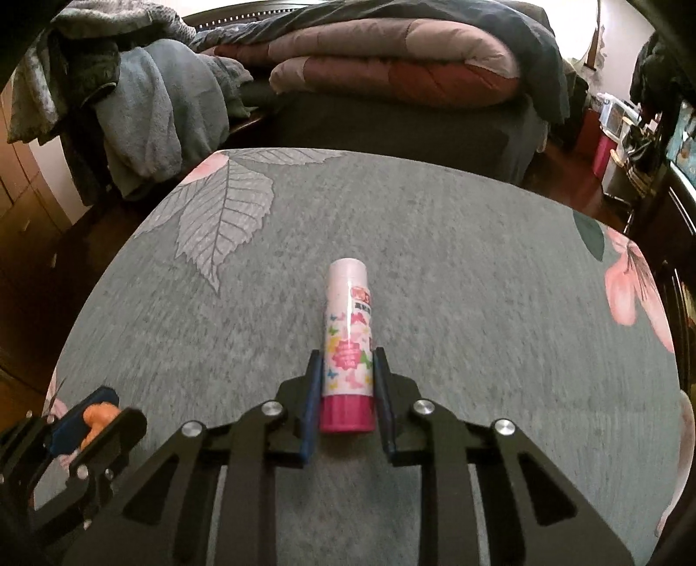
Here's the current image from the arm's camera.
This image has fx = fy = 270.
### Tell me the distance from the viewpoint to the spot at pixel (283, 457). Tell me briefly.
6.4 centimeters or so.

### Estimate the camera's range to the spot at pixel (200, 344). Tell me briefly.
13.7 centimeters.

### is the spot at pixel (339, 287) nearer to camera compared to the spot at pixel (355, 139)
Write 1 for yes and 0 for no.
1

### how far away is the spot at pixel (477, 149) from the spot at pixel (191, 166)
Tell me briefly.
Estimated: 53.8 centimeters.

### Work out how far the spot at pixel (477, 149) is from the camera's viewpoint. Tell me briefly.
Maybe 35.5 centimeters.

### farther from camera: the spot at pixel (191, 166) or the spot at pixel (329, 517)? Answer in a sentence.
The spot at pixel (191, 166) is deeper.

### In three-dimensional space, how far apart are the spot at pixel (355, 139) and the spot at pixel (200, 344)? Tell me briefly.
Estimated: 49.5 centimeters.

